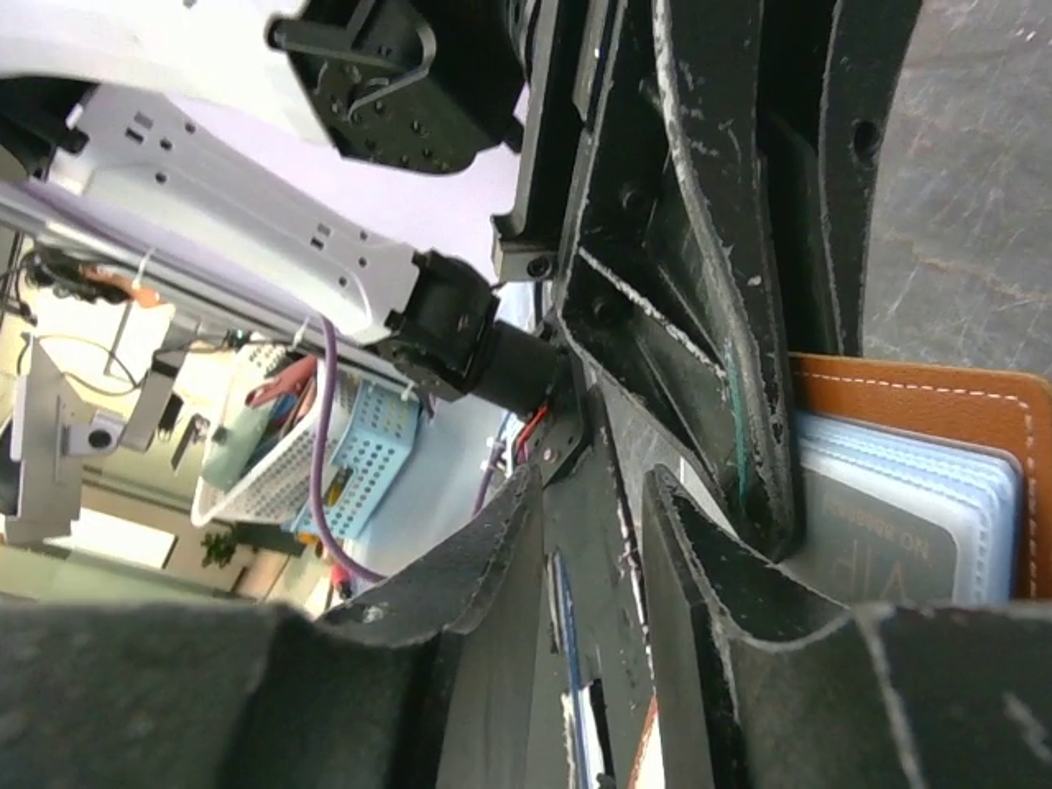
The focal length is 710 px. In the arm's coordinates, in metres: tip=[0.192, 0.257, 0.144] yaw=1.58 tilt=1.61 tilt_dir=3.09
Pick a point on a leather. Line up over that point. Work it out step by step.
Leather: at (996, 410)
Spot straight below the gripper: (975, 644)
Gap right in the image: about 0.073 m
Gap up in the image: about -0.027 m (measured in the arm's xy plane; from this camera angle, the point appears above the landing spot)
Image right, in the arm's axes = (cos(yaw), sin(yaw)) = (cos(1.58), sin(1.58)) = (-0.009, 1.000)
Image up, in the arm's axes = (-sin(yaw), cos(yaw)) = (-1.000, -0.009)
Move = gap right * image right + gap up * image up = 0.073 * (-0.009, 1.000) + (-0.027) * (-1.000, -0.009) = (0.026, 0.073) m
Target = tip + move = (0.192, 0.257) + (0.026, 0.073) = (0.218, 0.330) m
Distance to move = sqrt(0.026^2 + 0.073^2) = 0.077 m
Already lined up (within 0.02 m)? 0.077 >= 0.02, so no
